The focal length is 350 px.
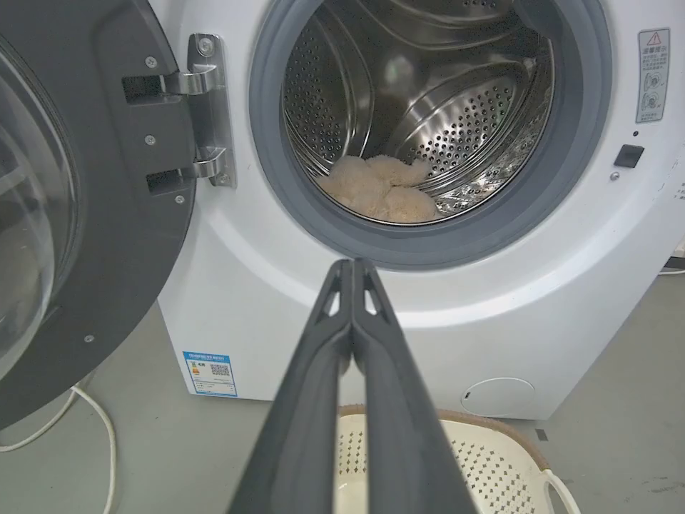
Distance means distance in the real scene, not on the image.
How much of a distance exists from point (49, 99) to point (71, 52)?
0.113 ft

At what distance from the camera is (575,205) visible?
1.192ft

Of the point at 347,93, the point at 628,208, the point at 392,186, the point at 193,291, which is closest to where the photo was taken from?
the point at 628,208

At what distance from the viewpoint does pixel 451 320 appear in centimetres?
45.1

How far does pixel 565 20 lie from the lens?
266 mm

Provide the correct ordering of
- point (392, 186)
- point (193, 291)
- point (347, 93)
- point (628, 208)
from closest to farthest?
point (628, 208) → point (193, 291) → point (392, 186) → point (347, 93)

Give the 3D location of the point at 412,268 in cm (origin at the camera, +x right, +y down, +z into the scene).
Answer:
(8.4, 1.5, 42.9)

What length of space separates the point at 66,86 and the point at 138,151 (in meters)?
0.061

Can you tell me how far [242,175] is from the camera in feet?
1.224

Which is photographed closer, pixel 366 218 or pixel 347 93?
pixel 366 218

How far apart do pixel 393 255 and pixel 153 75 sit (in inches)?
11.40

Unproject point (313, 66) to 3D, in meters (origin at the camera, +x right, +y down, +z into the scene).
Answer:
(-0.056, -0.342, 0.618)

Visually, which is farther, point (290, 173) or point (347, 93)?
point (347, 93)

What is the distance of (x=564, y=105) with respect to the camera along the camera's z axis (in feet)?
1.074

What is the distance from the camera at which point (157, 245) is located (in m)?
0.325

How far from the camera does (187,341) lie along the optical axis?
50.8 cm

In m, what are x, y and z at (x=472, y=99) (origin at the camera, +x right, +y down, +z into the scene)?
(0.250, -0.307, 0.658)

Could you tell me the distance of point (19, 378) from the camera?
30.1cm

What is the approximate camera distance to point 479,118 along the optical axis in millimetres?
672

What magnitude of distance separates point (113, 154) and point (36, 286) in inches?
4.37

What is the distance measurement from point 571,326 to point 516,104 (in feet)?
1.444

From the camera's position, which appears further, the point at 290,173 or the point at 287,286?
the point at 287,286

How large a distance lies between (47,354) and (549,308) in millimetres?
526
